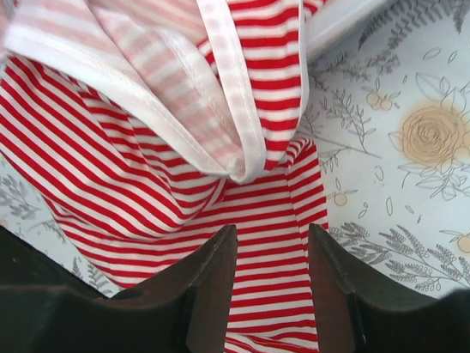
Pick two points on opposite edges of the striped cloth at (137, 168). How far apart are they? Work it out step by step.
True span ≈ 22.1 cm
Edges: (11, 163), (320, 176)
Span in the image = √((320 − 11)² + (176 − 163)²) = 309 px
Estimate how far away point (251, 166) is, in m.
0.136
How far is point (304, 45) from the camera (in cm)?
14.9
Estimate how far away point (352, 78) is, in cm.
25.1
